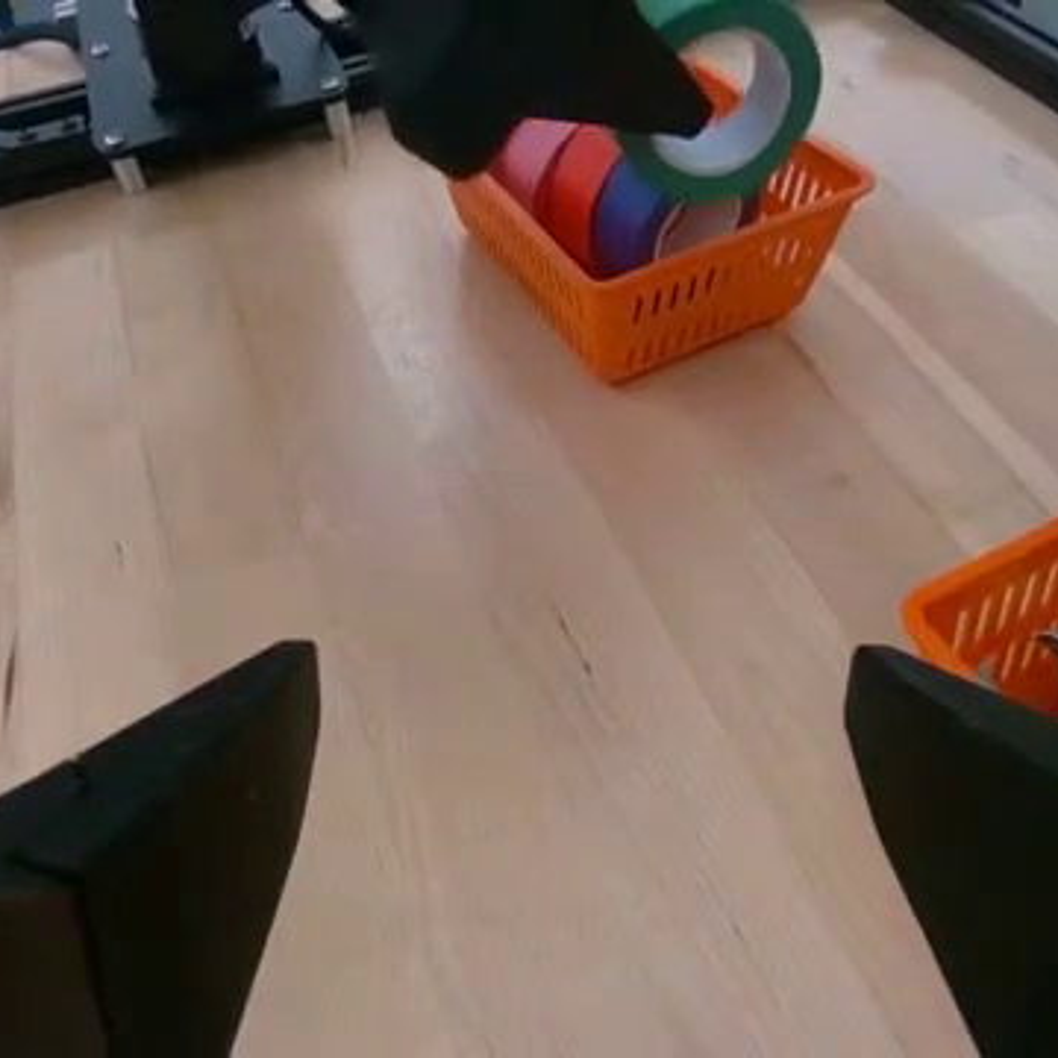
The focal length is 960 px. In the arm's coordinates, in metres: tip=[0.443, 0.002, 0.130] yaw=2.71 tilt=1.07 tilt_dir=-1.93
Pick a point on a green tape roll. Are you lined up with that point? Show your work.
Green tape roll: pixel (721, 163)
Spot straight below the gripper: (621, 1011)
Offset right in the picture: about 0.049 m
Offset up in the picture: about 0.224 m
Picture right, in the arm's axes = (cos(yaw), sin(yaw)) = (cos(2.71), sin(2.71)) = (-0.908, 0.418)
Picture up, in the arm's axes = (-sin(yaw), cos(yaw)) = (-0.418, -0.908)
Move = offset right * picture right + offset up * picture up = 0.049 * (-0.908, 0.418) + 0.224 * (-0.418, -0.908) = (-0.138, -0.183) m
Target = tip + move = (0.443, 0.002) + (-0.138, -0.183) = (0.305, -0.181) m
Length of the move = sqrt((-0.138)^2 + (-0.183)^2) = 0.229 m
Lined up (within 0.02 m)? 0.229 >= 0.02, so no
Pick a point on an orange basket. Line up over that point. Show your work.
Orange basket: pixel (656, 312)
Spot straight below the gripper: (621, 1011)
Offset right in the picture: about 0.027 m
Offset up in the picture: about 0.209 m
Picture right, in the arm's axes = (cos(yaw), sin(yaw)) = (cos(2.71), sin(2.71)) = (-0.908, 0.418)
Picture up, in the arm's axes = (-sin(yaw), cos(yaw)) = (-0.418, -0.908)
Move = offset right * picture right + offset up * picture up = 0.027 * (-0.908, 0.418) + 0.209 * (-0.418, -0.908) = (-0.112, -0.178) m
Target = tip + move = (0.443, 0.002) + (-0.112, -0.178) = (0.331, -0.176) m
Length of the move = sqrt((-0.112)^2 + (-0.178)^2) = 0.210 m
Lined up already (within 0.02 m)? 0.210 >= 0.02, so no
